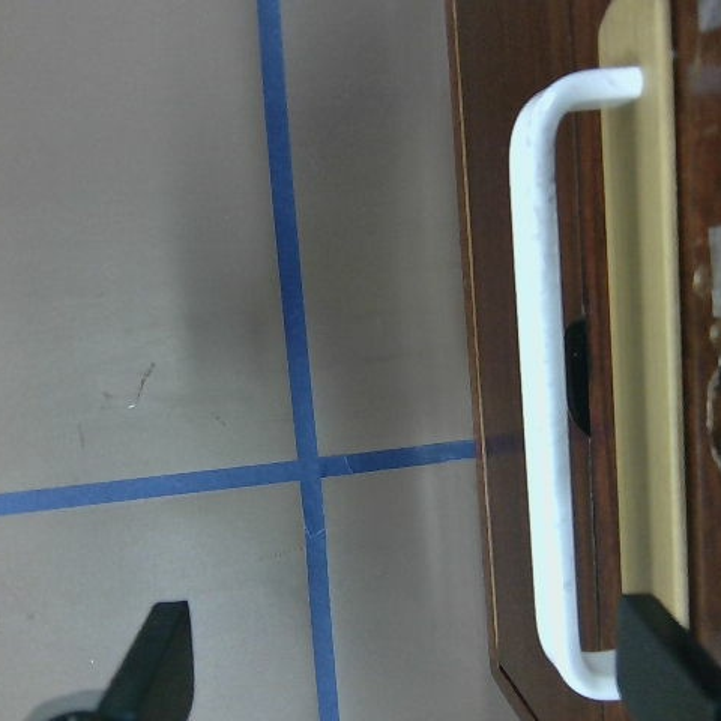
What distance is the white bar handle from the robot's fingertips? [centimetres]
6.6 cm
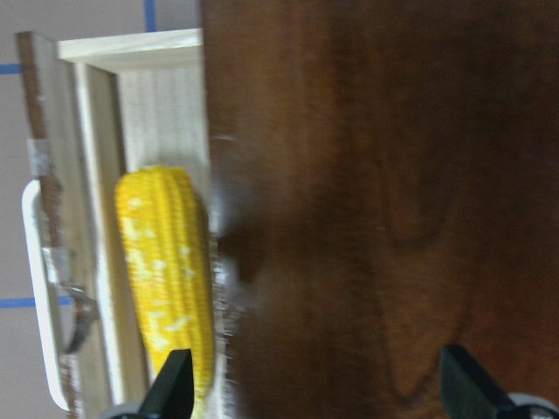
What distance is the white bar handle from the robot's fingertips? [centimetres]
20.5 cm
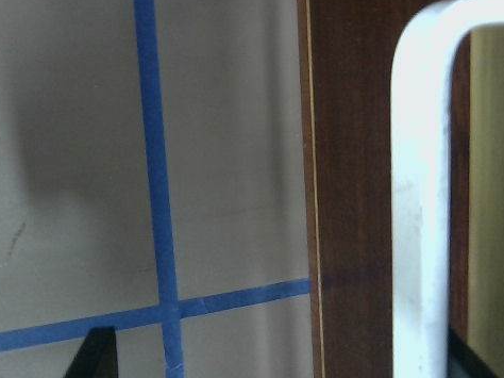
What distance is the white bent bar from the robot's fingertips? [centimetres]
10.2 cm
